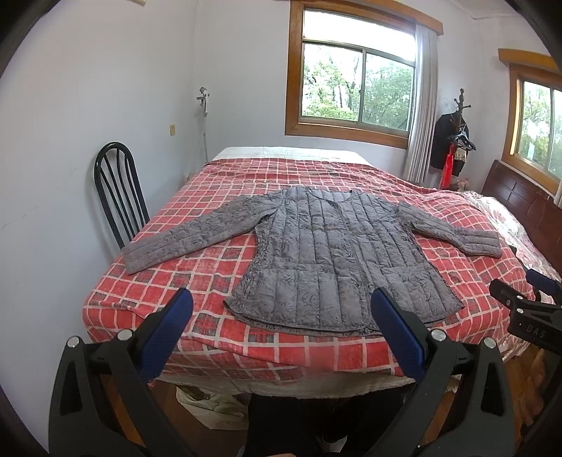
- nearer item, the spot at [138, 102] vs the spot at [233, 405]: spot at [233, 405]
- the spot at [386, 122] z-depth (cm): 211
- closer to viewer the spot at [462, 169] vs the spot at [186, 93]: spot at [186, 93]
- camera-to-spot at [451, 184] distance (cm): 208
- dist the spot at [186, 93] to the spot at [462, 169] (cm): 342
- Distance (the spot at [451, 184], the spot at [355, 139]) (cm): 142
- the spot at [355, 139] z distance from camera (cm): 214
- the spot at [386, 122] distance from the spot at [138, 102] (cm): 249
